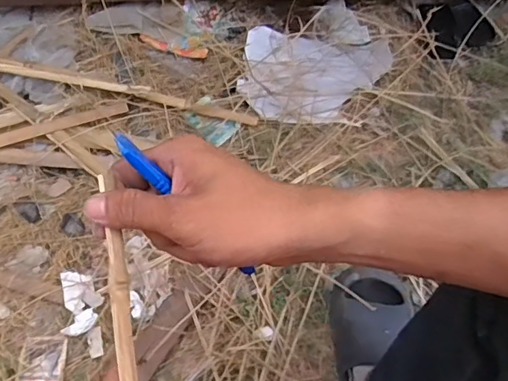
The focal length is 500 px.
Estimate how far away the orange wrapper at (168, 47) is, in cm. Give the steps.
Opposite edges: (138, 37), (208, 51)
Real span: about 14.1 cm
Span in pixels = sqrt((208 - 138)^2 + (51 - 37)^2) = 71 px
Depth = focal length * real span / span in pixels = 500 * 14.1 / 71 = 99.3 cm
